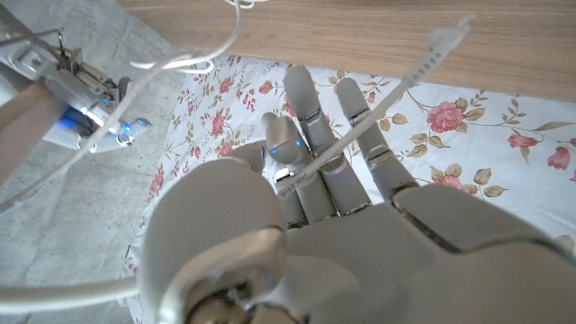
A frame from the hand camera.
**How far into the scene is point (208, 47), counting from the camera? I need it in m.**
around 0.644 metres

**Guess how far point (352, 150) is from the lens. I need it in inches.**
around 15.0 inches

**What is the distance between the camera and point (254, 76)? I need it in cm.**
around 57.9 centimetres

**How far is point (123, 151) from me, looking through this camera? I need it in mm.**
around 762 millimetres

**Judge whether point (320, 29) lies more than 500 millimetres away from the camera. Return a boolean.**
false

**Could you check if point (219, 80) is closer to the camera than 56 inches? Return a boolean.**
true

